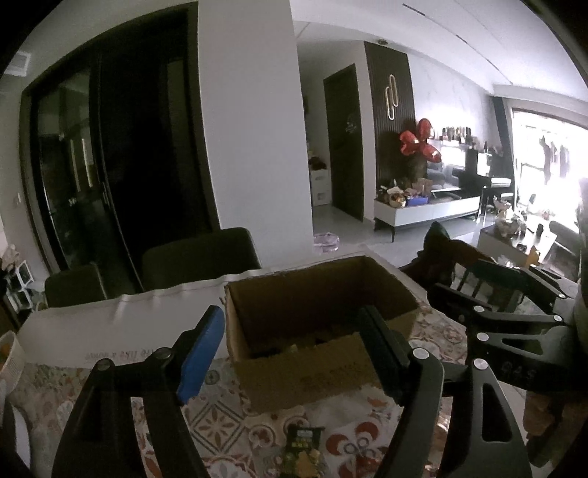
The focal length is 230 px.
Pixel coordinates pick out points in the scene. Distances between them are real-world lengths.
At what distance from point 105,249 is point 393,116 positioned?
3013 mm

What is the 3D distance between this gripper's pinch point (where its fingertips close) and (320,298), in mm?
245

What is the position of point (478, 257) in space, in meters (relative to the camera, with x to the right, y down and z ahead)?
(0.512, 0.021, 0.461)

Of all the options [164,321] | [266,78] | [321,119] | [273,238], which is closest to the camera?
[164,321]

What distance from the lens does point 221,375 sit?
335 millimetres

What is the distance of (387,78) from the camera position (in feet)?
6.00

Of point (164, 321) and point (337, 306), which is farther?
point (164, 321)

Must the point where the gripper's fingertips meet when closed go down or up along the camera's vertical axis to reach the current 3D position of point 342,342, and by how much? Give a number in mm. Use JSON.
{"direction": "down", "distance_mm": 61}

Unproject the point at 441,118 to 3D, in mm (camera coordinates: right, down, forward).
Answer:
(2056, -1810, 2202)

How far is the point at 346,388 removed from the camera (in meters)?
0.28

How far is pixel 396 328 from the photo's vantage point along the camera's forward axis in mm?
234

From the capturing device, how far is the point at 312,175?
3.38 metres

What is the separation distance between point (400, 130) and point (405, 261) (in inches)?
60.39

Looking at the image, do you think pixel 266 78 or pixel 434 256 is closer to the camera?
pixel 434 256

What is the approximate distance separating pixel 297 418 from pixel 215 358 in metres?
0.19

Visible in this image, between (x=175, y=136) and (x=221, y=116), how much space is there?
353 mm

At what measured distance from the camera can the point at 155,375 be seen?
61 millimetres

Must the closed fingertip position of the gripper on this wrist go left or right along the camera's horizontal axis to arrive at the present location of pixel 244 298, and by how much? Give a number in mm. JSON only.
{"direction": "left", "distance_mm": 70}

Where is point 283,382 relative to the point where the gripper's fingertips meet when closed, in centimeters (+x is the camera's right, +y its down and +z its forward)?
(-0.9, 11.9, 9.9)

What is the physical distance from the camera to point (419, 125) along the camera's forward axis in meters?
2.13

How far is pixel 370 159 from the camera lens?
234.4 centimetres

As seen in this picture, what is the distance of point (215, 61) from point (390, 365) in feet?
4.77

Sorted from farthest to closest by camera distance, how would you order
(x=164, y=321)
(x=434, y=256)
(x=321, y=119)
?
(x=321, y=119) → (x=434, y=256) → (x=164, y=321)

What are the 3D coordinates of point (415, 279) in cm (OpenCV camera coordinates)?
(38.8, 9.2, 62.6)

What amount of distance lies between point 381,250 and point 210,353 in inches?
88.54

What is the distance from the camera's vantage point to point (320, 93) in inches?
115.66
